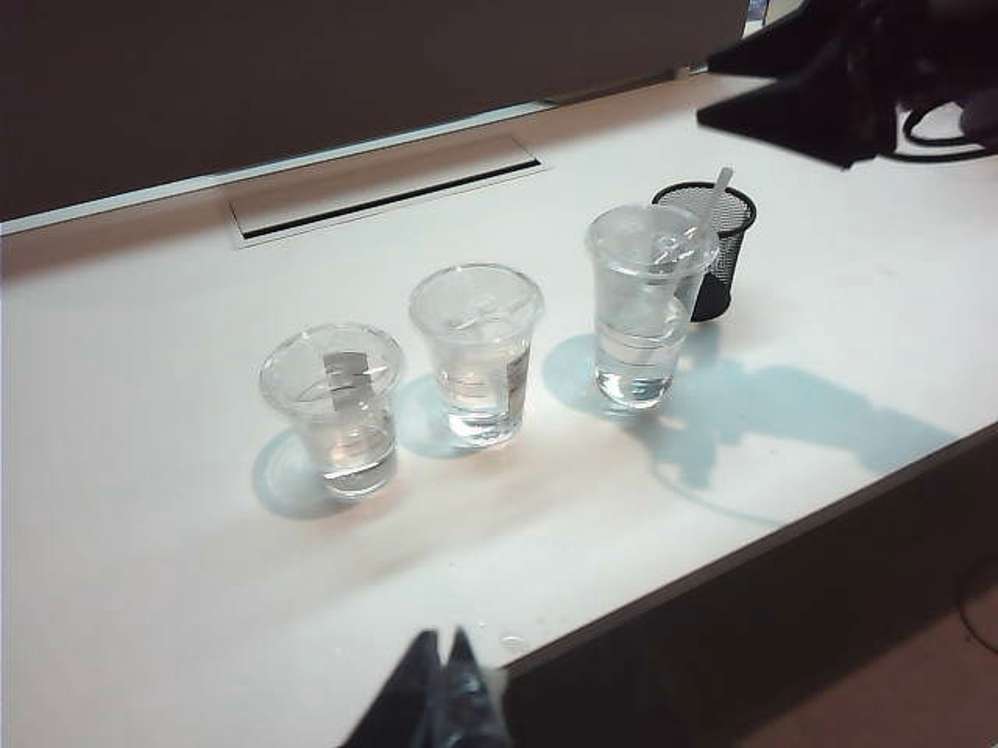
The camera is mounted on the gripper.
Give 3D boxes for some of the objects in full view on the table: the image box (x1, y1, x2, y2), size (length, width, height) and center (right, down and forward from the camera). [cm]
clear plastic cup: [259, 324, 404, 499], [9.0, 7.5, 11.0], [-11.2, 3.4, 52.2] cm
clear plastic cup: [410, 263, 543, 447], [9.0, 7.3, 12.8], [-1.4, -0.5, 54.5] cm

